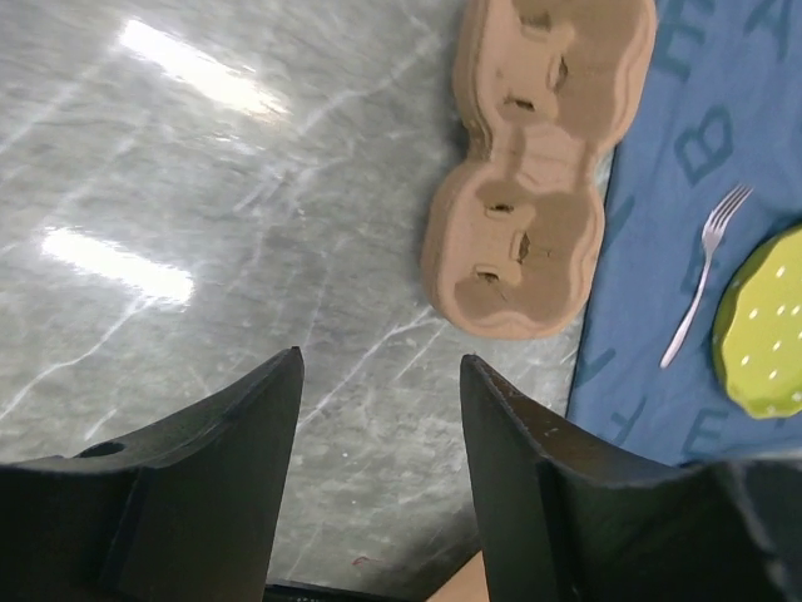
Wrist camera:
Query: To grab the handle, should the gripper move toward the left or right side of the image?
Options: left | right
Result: right
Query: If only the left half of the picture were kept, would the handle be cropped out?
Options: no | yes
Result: yes
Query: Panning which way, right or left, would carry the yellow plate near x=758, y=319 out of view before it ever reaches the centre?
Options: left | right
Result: left
